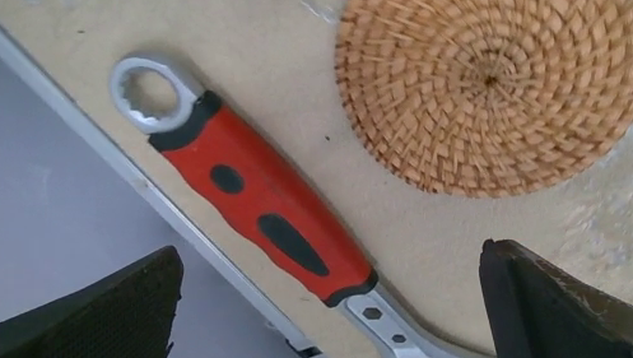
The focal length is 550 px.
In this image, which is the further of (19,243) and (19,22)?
(19,243)

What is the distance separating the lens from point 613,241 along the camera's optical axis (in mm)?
218

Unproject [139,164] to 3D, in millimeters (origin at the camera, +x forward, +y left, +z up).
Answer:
(239, 74, 6)

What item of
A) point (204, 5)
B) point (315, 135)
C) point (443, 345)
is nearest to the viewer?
point (204, 5)

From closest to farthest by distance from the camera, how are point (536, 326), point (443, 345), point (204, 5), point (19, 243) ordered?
1. point (536, 326)
2. point (204, 5)
3. point (19, 243)
4. point (443, 345)

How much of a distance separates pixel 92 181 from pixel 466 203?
176mm

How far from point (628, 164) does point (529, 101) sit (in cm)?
5.1

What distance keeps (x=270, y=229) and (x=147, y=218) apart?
91 mm

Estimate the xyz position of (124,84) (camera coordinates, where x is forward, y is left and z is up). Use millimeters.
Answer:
(201, 68, 34)

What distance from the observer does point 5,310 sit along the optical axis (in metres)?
0.222

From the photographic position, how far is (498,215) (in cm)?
22.1

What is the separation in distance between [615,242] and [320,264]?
124mm

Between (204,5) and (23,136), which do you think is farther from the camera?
(23,136)

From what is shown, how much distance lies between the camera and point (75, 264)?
253mm

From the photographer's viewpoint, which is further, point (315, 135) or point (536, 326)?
point (315, 135)

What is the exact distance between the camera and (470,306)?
0.254 metres

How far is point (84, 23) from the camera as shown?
201 mm

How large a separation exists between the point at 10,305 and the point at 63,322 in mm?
151

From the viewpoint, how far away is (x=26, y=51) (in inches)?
8.51

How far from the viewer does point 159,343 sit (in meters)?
0.135

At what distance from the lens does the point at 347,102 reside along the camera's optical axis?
19.8cm

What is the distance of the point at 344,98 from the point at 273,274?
10.3 cm

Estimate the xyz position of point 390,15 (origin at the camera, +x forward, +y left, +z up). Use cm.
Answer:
(17.5, -2.4, 5.3)
